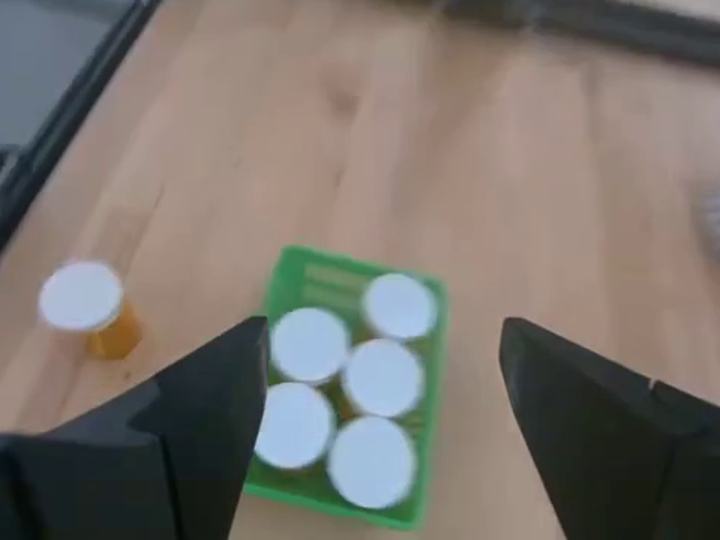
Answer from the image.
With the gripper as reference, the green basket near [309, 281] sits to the left.
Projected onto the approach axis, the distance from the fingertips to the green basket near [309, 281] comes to 0.20m.
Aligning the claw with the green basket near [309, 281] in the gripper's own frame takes 0.03m left and 0.06m down.
